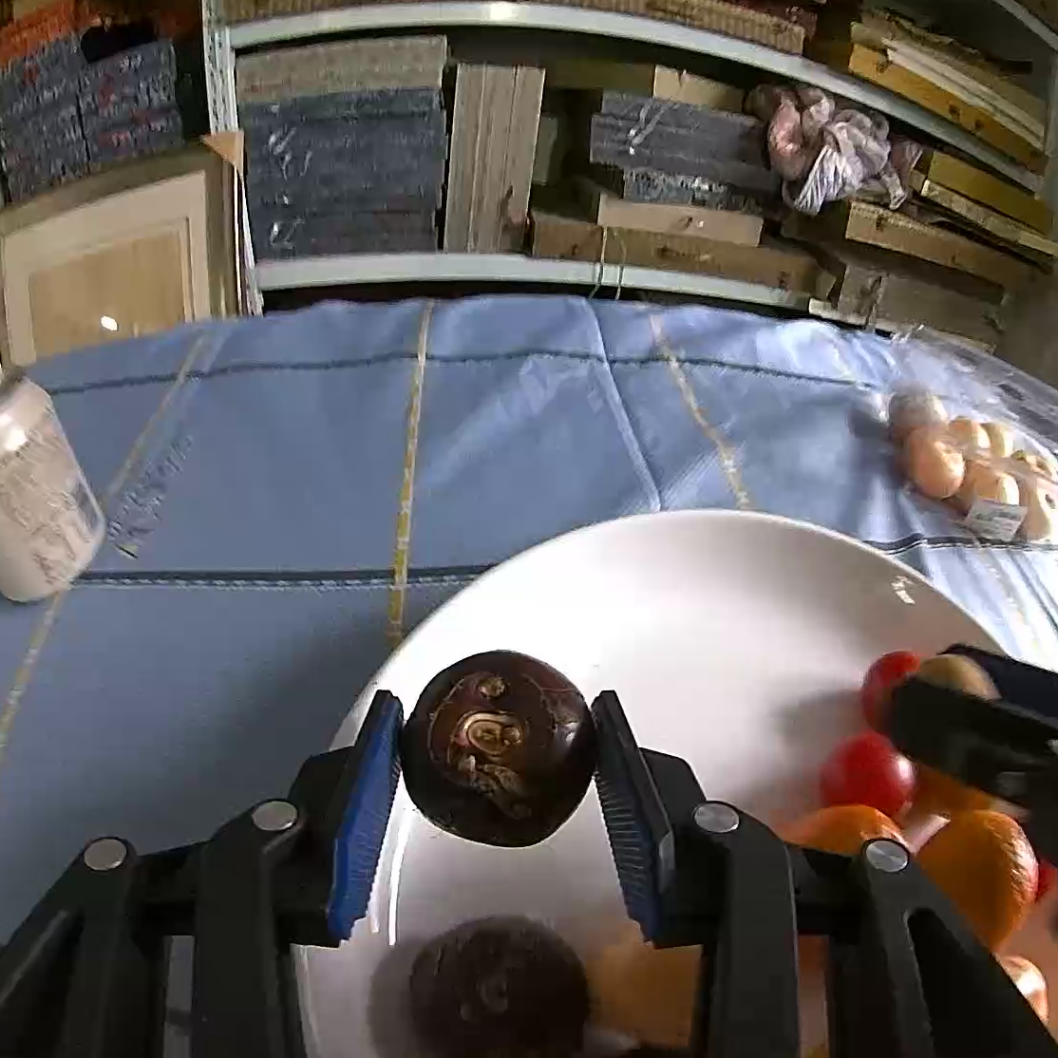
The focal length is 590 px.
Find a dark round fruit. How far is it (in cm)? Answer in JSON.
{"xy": [497, 741], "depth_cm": 10.6}
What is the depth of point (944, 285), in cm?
93.2
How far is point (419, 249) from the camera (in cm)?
104.5
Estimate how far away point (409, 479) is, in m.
0.262
